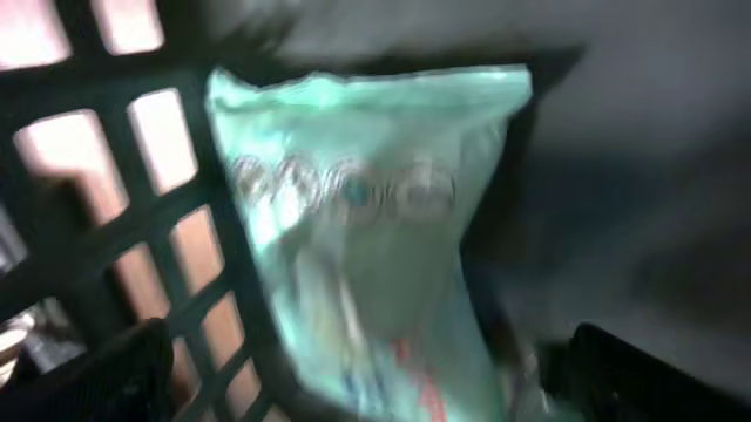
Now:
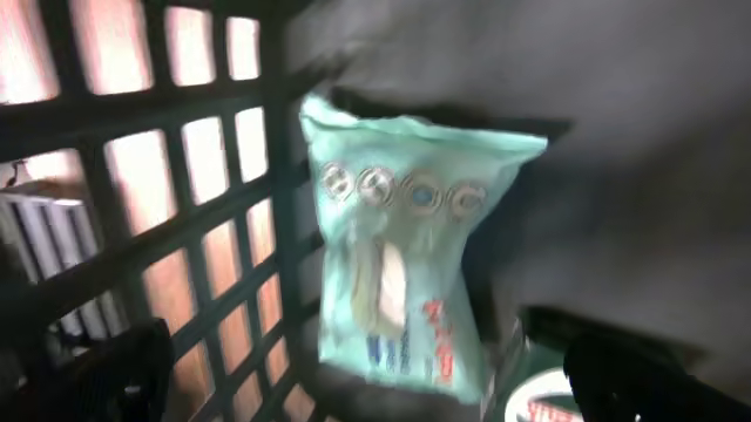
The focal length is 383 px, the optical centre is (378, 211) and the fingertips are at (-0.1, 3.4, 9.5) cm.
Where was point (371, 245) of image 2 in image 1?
[318, 267]
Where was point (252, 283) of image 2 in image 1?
[193, 311]
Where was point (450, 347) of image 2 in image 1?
[436, 391]
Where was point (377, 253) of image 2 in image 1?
[330, 277]
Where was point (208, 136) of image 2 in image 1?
[91, 134]
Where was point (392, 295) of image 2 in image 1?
[354, 330]
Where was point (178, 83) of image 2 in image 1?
out of view
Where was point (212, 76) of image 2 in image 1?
[69, 52]
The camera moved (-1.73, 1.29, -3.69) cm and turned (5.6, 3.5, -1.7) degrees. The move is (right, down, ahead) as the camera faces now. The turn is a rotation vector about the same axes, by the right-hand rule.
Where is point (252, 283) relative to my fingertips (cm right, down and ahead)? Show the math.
In image 1: (193, 311)
Lens distortion: small
Without the rotation = (193, 311) rotated by (-5.6, -3.5, 1.7) degrees = (153, 350)
Shift in x = 153 − 252 = -99 px
Pixels from centre = 153 − 378 = -225 px
Depth = (focal length × move right − pixels from centre × move ahead) / shift = (383 × (-1.73) − (-225) × (-3.69)) / (-99) = (-662.59 − 830.25) / (-99) = -1492.84 / (-99) = 15.1 cm
Right of the camera = (x − centre x) × depth / focal length = (252 − 378) × 15.1 / 383 = -5.0 cm
Down from the camera = (y − centre y) × depth / focal length = (283 − 211) × 15.1 / 383 = 2.8 cm
From the fingertips = (right, down, depth) − fingertips = (-5.0, 2.8, 15.1) − (-0.1, 3.4, 9.5) = (-4.9, -0.6, 5.6) cm
Between the fingers? no
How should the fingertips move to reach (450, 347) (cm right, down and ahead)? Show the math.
In image 1: (436, 391)
Lens distortion: small
Without the rotation = (436, 391) rotated by (-5.6, -3.5, 1.7) degrees = (409, 439)
Shift in y = 439 − 347 = 92 px
Pixels from centre = 439 − 211 = 228 px
Depth = (focal length × move down − pixels from centre × move ahead) / shift = (383 × 1.29 − 228 × (-3.69)) / 92 = (494.07 − (-841.32)) / 92 = 1335.39 / 92 = 14.5 cm
Right of the camera = (x − centre x) × depth / focal length = (450 − 378) × 14.5 / 383 = 2.7 cm
Down from the camera = (y − centre y) × depth / focal length = (347 − 211) × 14.5 / 383 = 5.1 cm
From the fingertips = (right, down, depth) − fingertips = (2.7, 5.1, 14.5) − (-0.1, 3.4, 9.5) = (2.8, 1.7, 5.0) cm
Between the fingers? no
